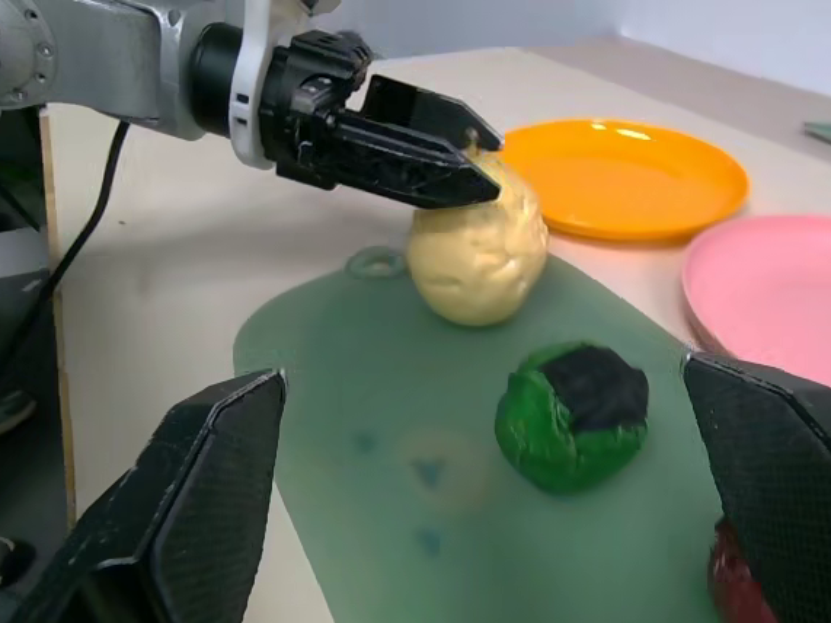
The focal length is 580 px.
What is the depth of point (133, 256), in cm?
36.8
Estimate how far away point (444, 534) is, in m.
0.21
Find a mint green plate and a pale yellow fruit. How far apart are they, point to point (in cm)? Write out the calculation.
Mint green plate: at (472, 585), depth ≈ 20.0 cm
Pale yellow fruit: at (475, 258), depth ≈ 26.5 cm
Gap across the image ≈ 12.5 cm
Depth gap = 26.5 - 20.0 = 6.5 cm
Total distance = √(gap across the image² + depth gap²) = √(12.5² + 6.5²) = 14.1 cm
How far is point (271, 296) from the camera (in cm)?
33.7
